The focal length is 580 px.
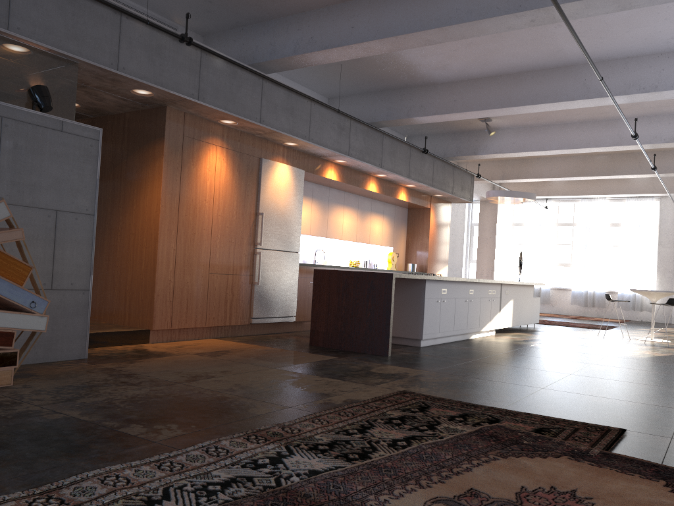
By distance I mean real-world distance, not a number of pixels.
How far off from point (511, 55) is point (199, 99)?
13.7 ft

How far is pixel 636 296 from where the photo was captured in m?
17.6

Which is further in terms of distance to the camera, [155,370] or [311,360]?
[311,360]

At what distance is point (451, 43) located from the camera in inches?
296

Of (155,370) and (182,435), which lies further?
(155,370)

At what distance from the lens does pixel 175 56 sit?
20.1 feet

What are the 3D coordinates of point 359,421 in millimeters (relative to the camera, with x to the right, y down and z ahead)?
(-12, 962, 3592)

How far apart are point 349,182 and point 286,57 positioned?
10.4 feet

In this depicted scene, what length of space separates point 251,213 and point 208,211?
767mm

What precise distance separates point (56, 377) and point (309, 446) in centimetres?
253

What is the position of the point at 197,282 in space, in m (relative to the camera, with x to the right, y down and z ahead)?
(-2.01, 0.21, 7.15)

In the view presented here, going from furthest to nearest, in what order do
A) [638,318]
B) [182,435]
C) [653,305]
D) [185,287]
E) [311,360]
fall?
1. [638,318]
2. [653,305]
3. [185,287]
4. [311,360]
5. [182,435]

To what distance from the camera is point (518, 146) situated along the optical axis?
37.2 ft

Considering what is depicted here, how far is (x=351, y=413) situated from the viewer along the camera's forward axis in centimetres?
379

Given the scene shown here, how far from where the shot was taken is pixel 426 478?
103 inches

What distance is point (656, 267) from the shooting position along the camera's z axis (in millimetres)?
17680

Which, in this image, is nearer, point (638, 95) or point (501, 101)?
point (638, 95)

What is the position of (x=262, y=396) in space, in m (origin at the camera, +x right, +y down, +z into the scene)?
(-0.72, 0.95, 4.23)

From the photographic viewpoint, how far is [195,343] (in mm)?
6871

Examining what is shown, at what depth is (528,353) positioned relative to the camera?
778 cm

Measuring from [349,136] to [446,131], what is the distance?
371 cm

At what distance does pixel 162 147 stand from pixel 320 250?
402 cm

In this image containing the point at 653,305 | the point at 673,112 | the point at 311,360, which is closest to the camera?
the point at 311,360
